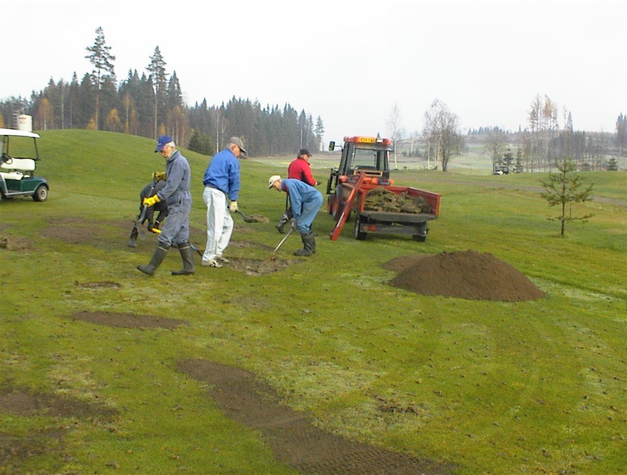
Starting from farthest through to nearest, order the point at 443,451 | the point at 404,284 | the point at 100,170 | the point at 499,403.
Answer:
1. the point at 100,170
2. the point at 404,284
3. the point at 499,403
4. the point at 443,451

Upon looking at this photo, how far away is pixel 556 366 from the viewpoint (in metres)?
6.89

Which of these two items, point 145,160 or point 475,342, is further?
point 145,160

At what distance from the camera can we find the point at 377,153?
64.8ft

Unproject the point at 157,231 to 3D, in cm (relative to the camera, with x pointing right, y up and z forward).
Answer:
(-287, 11, 1192)

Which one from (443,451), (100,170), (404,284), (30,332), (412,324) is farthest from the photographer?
(100,170)

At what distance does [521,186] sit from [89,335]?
4443cm

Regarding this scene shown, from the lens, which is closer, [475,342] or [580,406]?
[580,406]

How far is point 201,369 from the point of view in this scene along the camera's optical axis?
20.2 ft

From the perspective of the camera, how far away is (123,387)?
5.55 meters

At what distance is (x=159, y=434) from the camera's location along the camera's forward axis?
470cm

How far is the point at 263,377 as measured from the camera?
19.9ft

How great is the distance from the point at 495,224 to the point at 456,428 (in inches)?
743

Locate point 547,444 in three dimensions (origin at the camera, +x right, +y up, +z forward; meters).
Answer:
(1.78, -1.57, 4.94)

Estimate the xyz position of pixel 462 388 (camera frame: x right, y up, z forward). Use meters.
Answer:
(1.40, -1.41, 6.07)

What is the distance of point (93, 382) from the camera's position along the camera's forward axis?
558 centimetres

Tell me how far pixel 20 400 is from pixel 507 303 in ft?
23.4

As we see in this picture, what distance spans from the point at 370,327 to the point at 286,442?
342cm

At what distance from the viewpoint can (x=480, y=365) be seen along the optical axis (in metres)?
6.76

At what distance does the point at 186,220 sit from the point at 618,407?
265 inches

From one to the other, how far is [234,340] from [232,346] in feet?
0.71

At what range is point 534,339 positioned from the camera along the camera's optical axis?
7.89 m

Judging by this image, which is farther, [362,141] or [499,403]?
[362,141]
